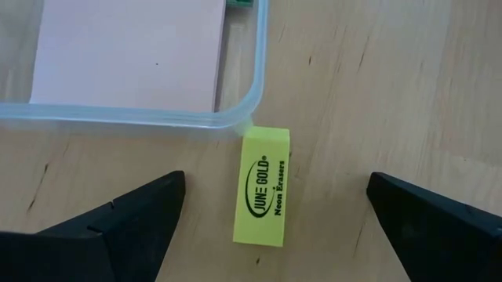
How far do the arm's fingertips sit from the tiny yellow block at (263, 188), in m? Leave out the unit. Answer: 0.009
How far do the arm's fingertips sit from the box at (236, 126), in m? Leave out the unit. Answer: 0.032
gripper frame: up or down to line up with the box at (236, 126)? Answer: up
